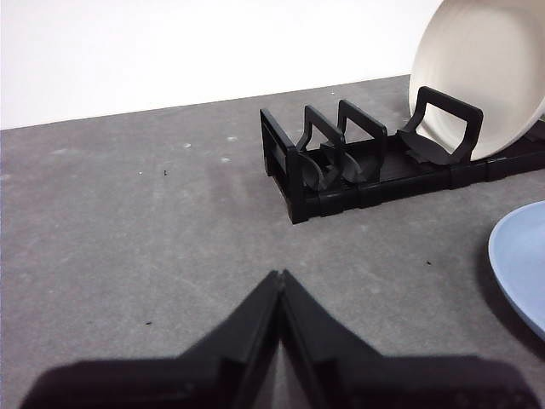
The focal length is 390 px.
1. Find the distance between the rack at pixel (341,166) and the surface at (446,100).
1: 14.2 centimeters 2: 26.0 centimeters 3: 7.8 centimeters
1
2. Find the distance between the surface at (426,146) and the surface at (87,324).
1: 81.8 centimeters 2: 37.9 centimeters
2
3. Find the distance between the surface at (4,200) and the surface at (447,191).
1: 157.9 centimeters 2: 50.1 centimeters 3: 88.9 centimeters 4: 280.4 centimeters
2
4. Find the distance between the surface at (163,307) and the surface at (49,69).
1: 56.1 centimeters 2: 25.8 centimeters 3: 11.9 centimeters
1
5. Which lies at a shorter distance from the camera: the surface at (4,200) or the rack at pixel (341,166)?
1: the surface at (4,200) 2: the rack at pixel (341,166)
2
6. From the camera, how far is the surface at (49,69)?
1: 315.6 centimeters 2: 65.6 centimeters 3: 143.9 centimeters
2
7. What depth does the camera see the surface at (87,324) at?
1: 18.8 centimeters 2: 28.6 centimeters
2
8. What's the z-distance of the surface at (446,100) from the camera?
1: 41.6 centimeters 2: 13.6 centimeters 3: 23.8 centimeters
1
